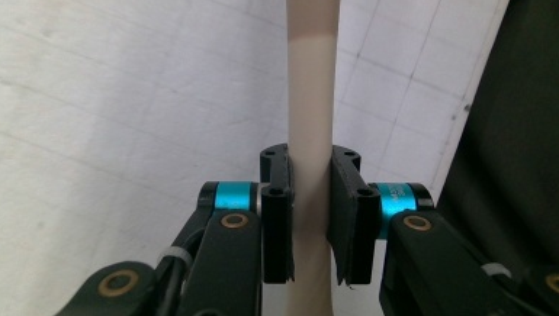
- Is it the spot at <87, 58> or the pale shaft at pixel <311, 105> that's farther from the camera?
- the spot at <87, 58>
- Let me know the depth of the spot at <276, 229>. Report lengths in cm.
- 7.7 cm
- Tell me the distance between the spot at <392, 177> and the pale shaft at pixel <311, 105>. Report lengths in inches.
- 2.4 in
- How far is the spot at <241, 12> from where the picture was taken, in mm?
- 126 mm
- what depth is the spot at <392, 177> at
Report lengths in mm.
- 130 mm
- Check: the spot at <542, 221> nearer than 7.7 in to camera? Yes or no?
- yes
